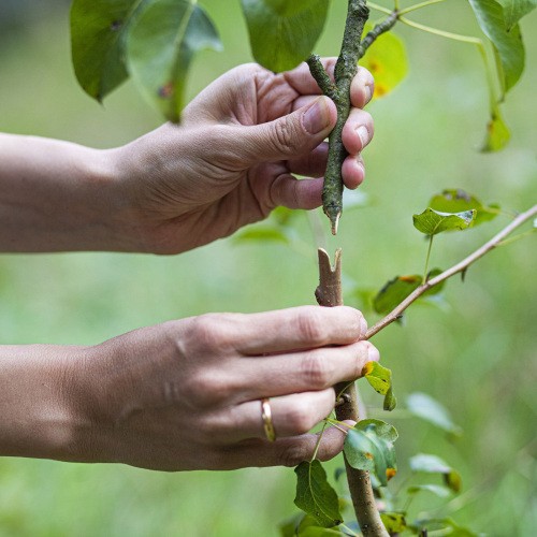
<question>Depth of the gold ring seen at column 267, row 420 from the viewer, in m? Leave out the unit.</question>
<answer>0.556</answer>
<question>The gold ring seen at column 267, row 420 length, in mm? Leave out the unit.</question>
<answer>20</answer>
